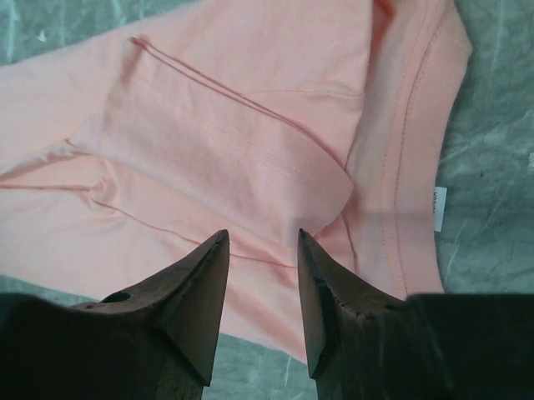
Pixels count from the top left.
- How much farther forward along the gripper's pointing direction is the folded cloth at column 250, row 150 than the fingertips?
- 6.5 centimetres or so.
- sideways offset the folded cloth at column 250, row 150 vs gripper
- Close to 0.9 centimetres left.
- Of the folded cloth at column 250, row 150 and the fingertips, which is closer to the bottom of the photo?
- The fingertips are nearer the bottom of the photo than the folded cloth at column 250, row 150.
